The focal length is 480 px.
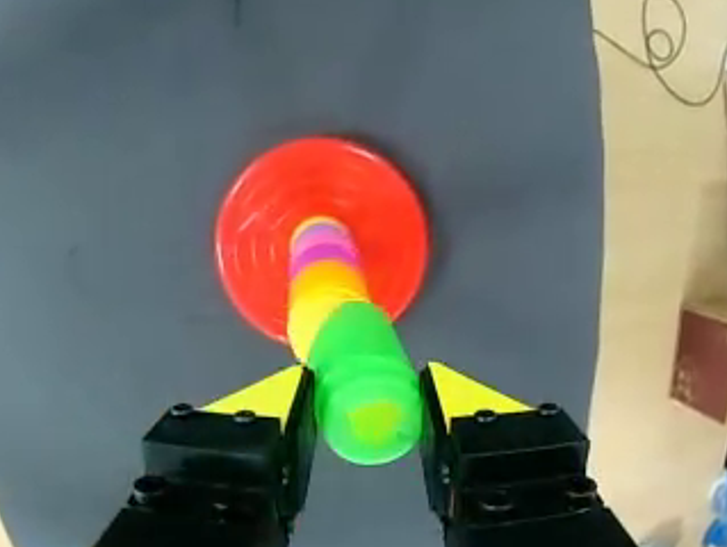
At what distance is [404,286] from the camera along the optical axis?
0.39m

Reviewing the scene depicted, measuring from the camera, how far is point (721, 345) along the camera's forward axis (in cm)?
113.5

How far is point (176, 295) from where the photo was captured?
39.8cm

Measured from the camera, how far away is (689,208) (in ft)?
4.09

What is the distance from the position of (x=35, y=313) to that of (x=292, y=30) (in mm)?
362

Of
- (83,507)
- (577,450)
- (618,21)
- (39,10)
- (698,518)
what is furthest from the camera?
(698,518)

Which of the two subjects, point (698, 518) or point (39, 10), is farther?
point (698, 518)

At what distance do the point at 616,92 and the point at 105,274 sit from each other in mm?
1335

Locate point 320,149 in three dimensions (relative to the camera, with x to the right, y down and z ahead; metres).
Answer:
(-0.034, -0.095, 0.363)

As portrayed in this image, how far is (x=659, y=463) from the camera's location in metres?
1.41

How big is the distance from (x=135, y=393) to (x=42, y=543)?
12.45 inches

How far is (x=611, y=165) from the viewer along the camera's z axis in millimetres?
1209

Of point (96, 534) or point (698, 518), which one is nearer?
point (96, 534)

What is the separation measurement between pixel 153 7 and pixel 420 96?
25.3 centimetres

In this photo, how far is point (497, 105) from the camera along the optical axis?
1.275ft

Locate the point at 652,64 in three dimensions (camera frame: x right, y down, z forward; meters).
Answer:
(0.877, -0.600, 1.163)

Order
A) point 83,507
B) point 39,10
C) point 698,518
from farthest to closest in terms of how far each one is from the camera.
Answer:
point 698,518 → point 83,507 → point 39,10

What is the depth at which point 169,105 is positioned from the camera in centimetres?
36.9

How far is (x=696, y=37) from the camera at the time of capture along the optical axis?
1154 mm

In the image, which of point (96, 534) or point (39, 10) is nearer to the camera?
point (39, 10)

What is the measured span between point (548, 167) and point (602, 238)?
90 mm

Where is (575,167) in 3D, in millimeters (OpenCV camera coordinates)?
(193, -93, 403)

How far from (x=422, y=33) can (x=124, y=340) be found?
1.255ft
